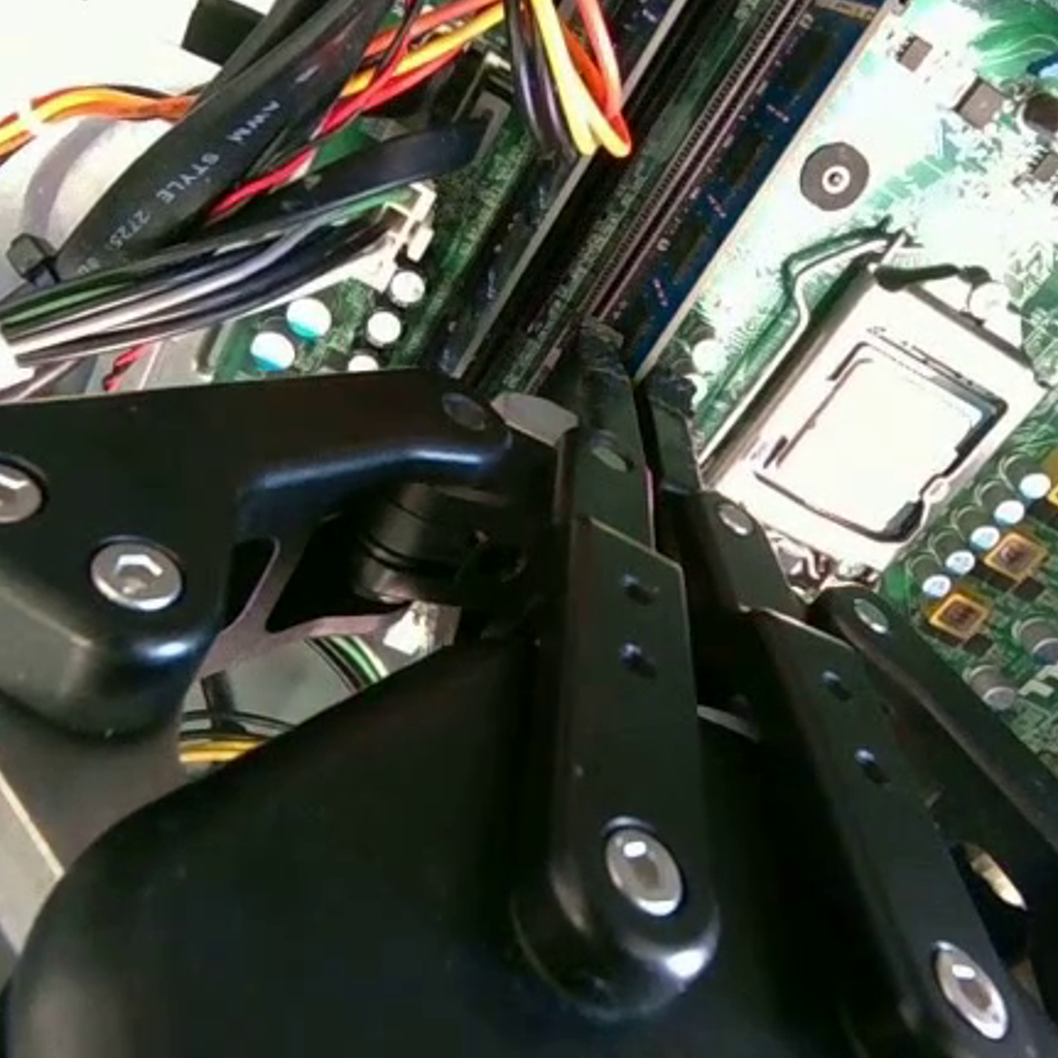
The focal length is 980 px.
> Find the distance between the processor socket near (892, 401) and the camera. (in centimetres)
18.6
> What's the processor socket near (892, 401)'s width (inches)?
2.1
